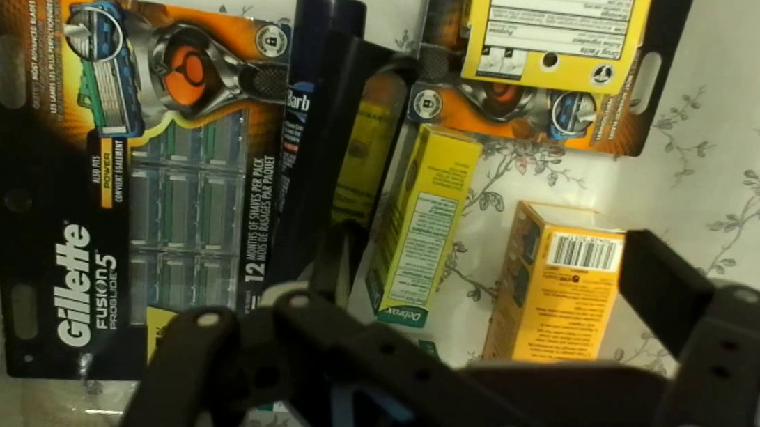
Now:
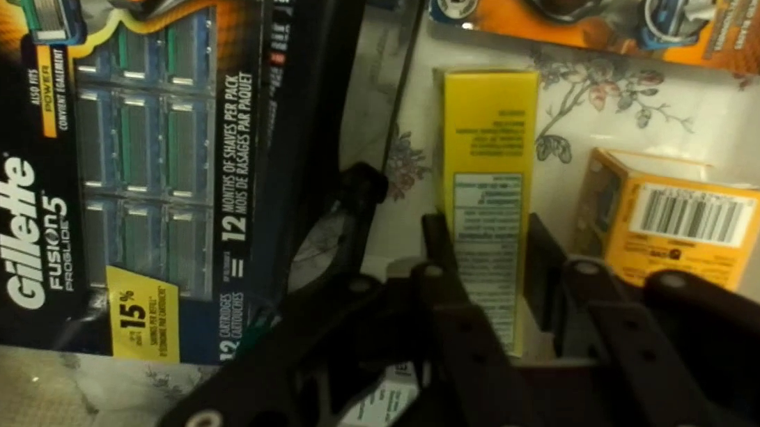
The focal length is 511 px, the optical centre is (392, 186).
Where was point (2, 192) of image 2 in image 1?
[60, 252]
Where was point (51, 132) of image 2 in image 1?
[108, 204]
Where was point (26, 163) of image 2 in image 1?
[84, 228]
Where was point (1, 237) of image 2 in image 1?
[56, 289]
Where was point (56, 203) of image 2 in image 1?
[107, 259]
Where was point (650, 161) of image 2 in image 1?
[558, 211]
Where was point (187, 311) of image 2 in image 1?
hidden
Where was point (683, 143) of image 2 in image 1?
[579, 196]
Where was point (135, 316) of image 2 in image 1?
hidden
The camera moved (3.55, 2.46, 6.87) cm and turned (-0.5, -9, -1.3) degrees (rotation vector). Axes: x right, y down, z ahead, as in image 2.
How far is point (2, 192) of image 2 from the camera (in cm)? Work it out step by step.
In image 1: (60, 252)
Lens distortion: small
With the camera's turn undone = (60, 252) rotated by (0.5, 9, 1.3) degrees = (163, 236)
Disparity in x = 163 - 2 = 161 px
Pixels from centre = 163 - 392 = -229 px
Depth = (focal length × move right - pixels from centre × move ahead) / disparity = (511 × 3.55 - (-229) × 6.87) / 161 = (1814.05 - (-1573.23)) / 161 = 3387.28 / 161 = 21.0 cm
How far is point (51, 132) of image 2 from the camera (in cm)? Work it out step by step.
In image 1: (108, 204)
Lens distortion: small
With the camera's turn undone = (108, 204) rotated by (0.5, 9, 1.3) degrees = (205, 193)
Disparity in x = 205 - 51 = 154 px
Pixels from centre = 205 - 392 = -187 px
Depth = (focal length × move right - pixels from centre × move ahead) / disparity = (511 × 3.55 - (-187) × 6.87) / 154 = (1814.05 - (-1284.69)) / 154 = 3098.74 / 154 = 20.1 cm
